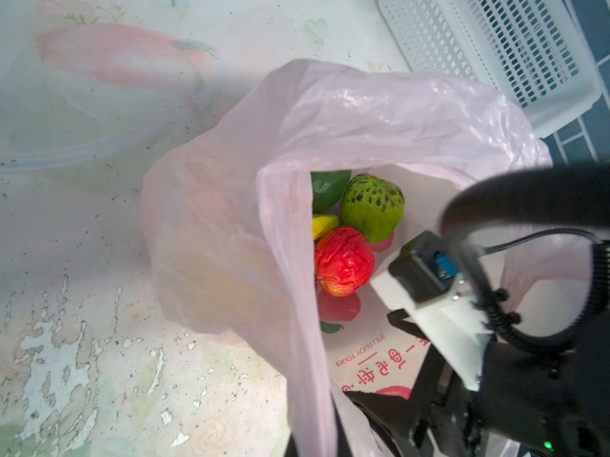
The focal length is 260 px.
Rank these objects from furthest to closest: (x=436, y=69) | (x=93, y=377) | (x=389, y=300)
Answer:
1. (x=436, y=69)
2. (x=93, y=377)
3. (x=389, y=300)

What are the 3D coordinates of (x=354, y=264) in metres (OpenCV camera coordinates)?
(0.051, 0.035, 0.256)

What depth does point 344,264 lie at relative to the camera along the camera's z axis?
254 millimetres

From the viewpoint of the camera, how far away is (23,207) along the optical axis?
259 mm

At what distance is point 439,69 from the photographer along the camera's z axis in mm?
375

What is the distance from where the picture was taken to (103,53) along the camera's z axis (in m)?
0.31

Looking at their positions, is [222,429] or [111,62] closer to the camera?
[222,429]

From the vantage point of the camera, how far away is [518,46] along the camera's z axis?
0.45 meters

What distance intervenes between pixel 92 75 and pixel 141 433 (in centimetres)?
35.2

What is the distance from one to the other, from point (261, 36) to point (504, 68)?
0.45 meters

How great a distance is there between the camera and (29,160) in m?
0.27

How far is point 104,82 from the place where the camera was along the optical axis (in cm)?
30.1

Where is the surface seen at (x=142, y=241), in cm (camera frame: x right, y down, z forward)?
(-17.1, 1.3, 27.9)

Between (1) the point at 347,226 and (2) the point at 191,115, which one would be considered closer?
(1) the point at 347,226

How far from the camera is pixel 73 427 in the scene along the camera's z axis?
23.3cm

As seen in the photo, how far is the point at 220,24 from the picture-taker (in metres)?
0.35

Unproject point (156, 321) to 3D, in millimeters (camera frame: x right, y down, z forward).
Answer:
(-152, 90, 267)

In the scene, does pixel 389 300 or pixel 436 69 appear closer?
pixel 389 300

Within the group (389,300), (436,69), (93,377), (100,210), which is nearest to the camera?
(389,300)

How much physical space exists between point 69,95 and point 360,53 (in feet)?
1.24

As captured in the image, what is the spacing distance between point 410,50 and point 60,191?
1.602ft

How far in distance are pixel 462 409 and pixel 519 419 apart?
2.8 cm

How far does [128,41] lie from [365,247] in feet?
1.15
